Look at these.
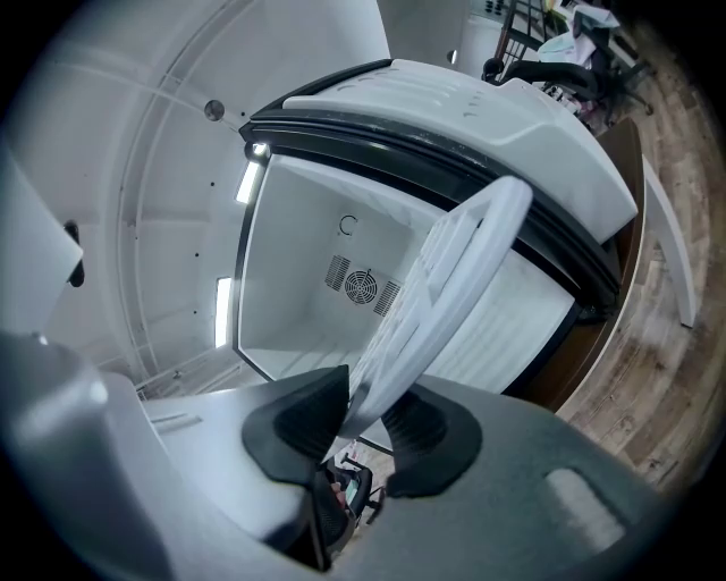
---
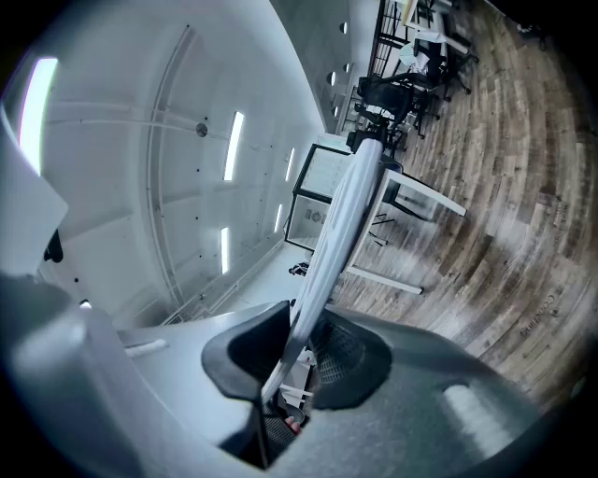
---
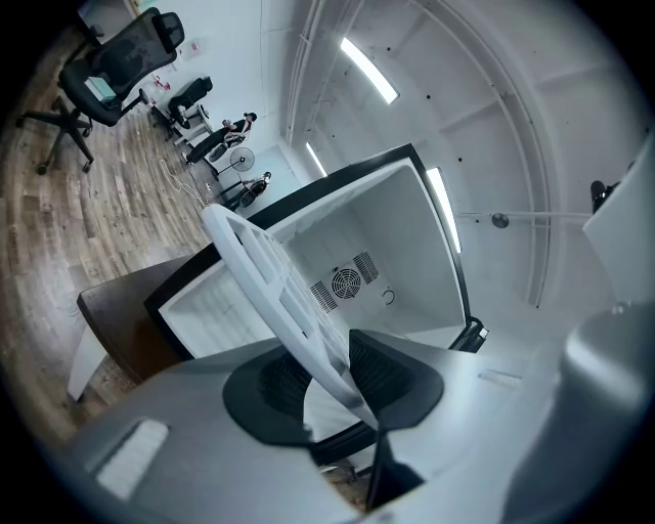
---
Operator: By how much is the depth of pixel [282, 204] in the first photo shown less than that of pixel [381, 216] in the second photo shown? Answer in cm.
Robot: 204.7 centimetres
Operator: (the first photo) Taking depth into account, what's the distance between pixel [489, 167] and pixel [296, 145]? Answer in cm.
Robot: approximately 17.3 centimetres
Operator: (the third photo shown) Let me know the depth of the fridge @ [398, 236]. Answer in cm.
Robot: approximately 30.6 centimetres
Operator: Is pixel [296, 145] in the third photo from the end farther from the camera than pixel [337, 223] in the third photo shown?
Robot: no
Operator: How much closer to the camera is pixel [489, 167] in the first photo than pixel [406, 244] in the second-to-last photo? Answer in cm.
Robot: 130.0 centimetres
